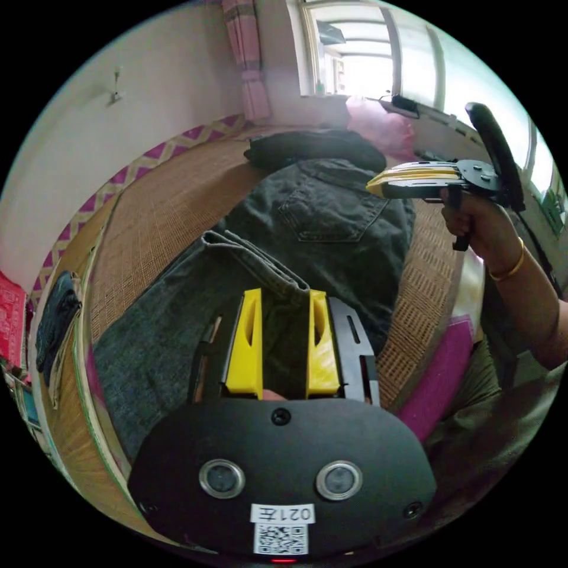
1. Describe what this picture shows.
A fisheye view from a gripper shows dark denim laid out on a bed-like surface while a person holds another gripper on the right.
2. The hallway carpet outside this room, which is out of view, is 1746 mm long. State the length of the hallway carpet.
1746 mm
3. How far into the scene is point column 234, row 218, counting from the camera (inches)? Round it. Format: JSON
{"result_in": 11}
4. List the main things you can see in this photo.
There are dark jeans on a woven mat, two hand-held grippers, a person's arm, a pink curtain and a window.
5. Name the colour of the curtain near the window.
The curtain is pink.
